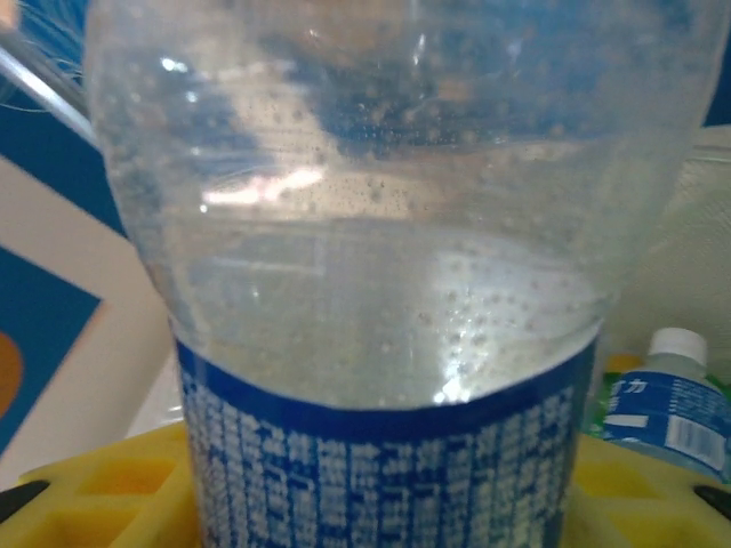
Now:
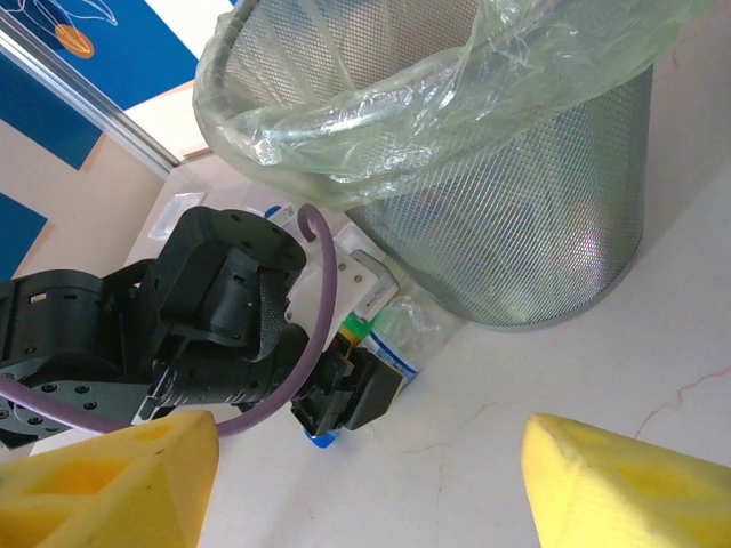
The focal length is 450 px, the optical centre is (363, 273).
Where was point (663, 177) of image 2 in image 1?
out of view
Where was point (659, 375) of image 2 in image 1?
out of view
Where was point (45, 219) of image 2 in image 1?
[99, 300]
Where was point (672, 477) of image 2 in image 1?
on the gripper
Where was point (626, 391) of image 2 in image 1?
out of view
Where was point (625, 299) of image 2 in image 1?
out of view
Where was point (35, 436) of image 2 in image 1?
out of view
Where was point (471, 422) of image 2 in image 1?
out of view
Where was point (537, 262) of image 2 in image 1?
out of view
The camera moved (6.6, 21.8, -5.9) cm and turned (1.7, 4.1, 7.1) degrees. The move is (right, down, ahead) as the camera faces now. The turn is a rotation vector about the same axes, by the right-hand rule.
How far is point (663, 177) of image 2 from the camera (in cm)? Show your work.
In image 1: out of view, so can't triangulate
Depth by eye: about 39.5 cm
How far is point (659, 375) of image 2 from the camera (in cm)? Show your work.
In image 1: out of view, so can't triangulate
Depth by eye: about 32.5 cm
